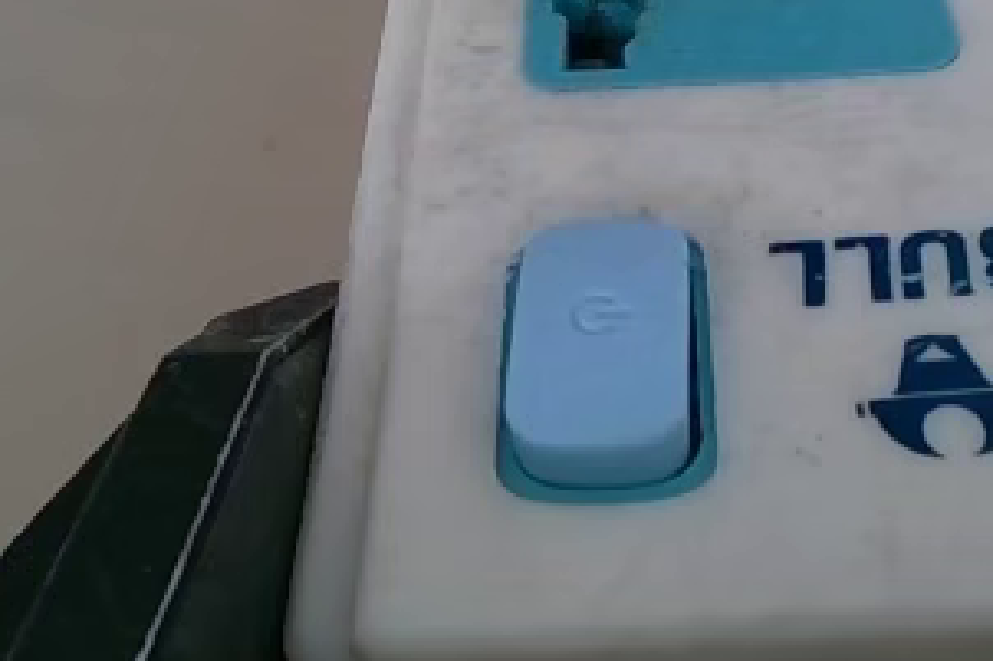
**Question:** Hey, how wide's the blue switch at pixel (609, 300) in cm?
**Answer:** 1.2

**Question:** Length of the blue switch at pixel (609, 300) in cm?
**Answer:** 1.7

**Question:** the depth at the power strip at pixel (784, 468) in cm?
**Answer:** 7.5

